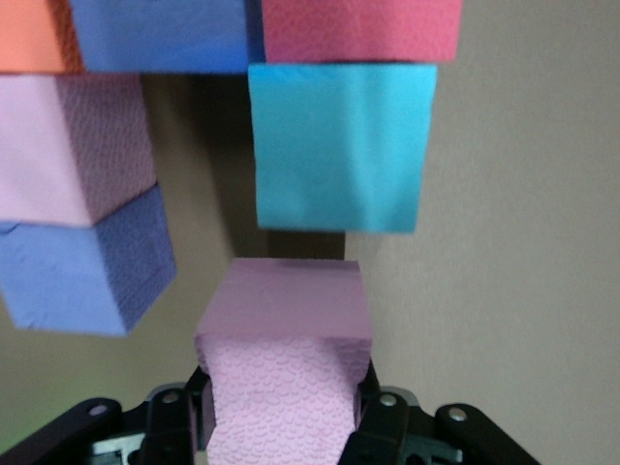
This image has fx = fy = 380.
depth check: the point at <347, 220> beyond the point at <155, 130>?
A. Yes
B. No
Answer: B
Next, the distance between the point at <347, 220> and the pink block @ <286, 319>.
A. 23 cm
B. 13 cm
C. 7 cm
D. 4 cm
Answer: D
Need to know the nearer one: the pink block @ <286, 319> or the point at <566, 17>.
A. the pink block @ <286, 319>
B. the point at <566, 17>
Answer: A
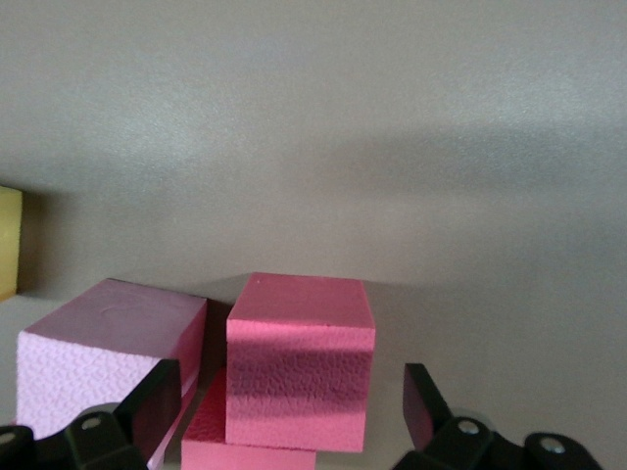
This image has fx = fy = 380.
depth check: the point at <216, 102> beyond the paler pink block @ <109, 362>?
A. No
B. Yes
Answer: B
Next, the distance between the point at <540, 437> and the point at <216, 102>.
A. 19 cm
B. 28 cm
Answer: A
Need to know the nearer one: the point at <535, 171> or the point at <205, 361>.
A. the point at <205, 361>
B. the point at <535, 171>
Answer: B
